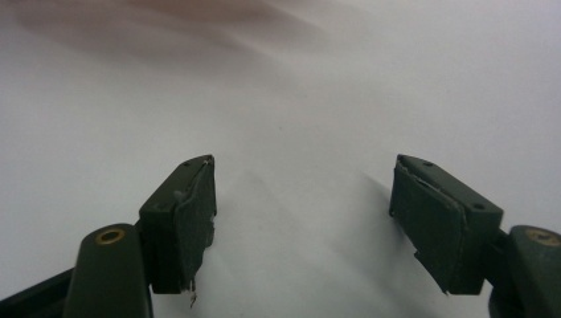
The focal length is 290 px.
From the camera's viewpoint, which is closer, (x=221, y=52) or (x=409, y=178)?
(x=409, y=178)

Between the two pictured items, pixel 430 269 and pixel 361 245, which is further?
pixel 361 245

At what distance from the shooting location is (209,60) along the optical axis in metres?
0.156

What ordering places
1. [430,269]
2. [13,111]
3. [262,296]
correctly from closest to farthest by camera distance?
1. [430,269]
2. [262,296]
3. [13,111]

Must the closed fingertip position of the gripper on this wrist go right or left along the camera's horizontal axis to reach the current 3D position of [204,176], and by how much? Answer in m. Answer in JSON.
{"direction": "left", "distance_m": 0.032}

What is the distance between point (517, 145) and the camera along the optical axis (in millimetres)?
130

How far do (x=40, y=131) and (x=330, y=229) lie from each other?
0.462 feet

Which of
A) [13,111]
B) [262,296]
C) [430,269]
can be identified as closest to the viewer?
[430,269]

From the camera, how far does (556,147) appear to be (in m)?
0.129

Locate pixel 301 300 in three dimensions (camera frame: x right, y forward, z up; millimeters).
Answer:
(8, 102, -50)

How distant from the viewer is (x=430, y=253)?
76 mm

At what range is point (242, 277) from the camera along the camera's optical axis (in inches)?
4.17

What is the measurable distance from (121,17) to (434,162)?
191 mm

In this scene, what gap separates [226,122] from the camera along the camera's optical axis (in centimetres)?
13.8

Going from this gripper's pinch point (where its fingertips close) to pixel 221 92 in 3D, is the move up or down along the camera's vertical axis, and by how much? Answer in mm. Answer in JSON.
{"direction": "up", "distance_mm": 43}

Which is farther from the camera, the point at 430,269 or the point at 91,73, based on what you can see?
the point at 91,73

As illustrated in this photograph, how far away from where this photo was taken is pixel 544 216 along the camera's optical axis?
11.5cm

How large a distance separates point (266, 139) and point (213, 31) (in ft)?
0.263

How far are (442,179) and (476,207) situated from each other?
0.047 ft

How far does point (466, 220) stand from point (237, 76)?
4.81 inches

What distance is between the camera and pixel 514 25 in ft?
0.541

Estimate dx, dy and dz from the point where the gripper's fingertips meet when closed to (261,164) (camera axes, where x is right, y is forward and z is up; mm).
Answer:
(-17, 15, 6)

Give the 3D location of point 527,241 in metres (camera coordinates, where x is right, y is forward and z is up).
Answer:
(0.051, 0.058, -0.017)

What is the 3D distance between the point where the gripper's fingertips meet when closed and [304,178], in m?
0.011

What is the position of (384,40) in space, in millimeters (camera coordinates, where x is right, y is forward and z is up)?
(59, 159, 67)

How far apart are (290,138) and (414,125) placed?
5.9 centimetres

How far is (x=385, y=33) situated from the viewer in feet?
0.531
